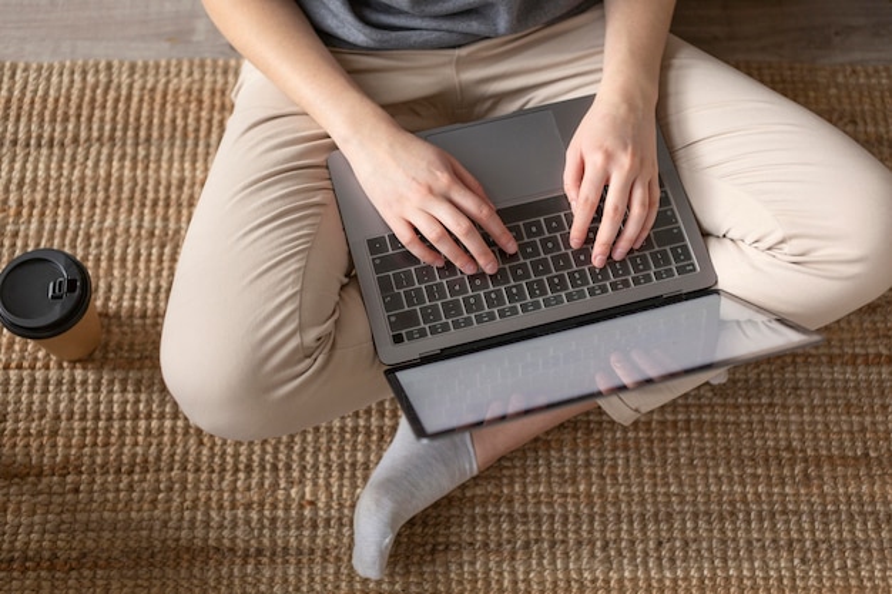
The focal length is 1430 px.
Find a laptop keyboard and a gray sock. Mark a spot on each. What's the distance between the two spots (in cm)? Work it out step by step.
Laptop keyboard: pixel (519, 271), depth: about 121.6 cm
Gray sock: pixel (405, 490), depth: about 135.2 cm
Difference across the image: about 22.9 cm
Depth difference = 135.2 - 121.6 = 13.6 cm
Distance = sqrt(difference across the image^2 + depth difference^2) = sqrt(22.9^2 + 13.6^2) = 26.6 cm
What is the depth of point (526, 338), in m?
1.187
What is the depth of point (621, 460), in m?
1.433
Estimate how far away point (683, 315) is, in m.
1.178
